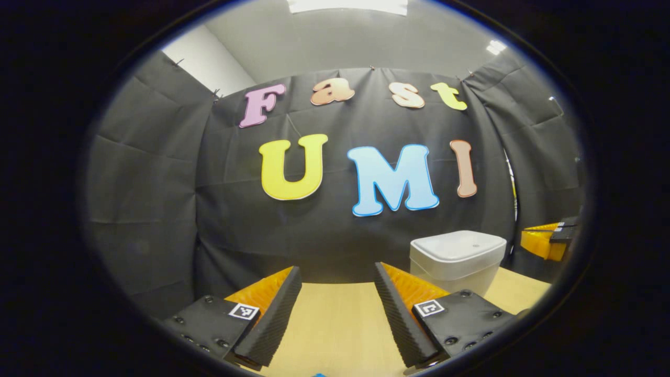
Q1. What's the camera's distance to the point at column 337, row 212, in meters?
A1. Approx. 0.767 metres.

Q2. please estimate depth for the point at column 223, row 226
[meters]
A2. Approx. 0.805 metres.

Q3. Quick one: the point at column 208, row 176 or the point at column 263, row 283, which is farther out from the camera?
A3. The point at column 208, row 176.

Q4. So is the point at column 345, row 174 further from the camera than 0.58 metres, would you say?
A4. Yes.

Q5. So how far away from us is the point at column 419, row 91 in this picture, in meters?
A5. Approx. 0.828 metres.

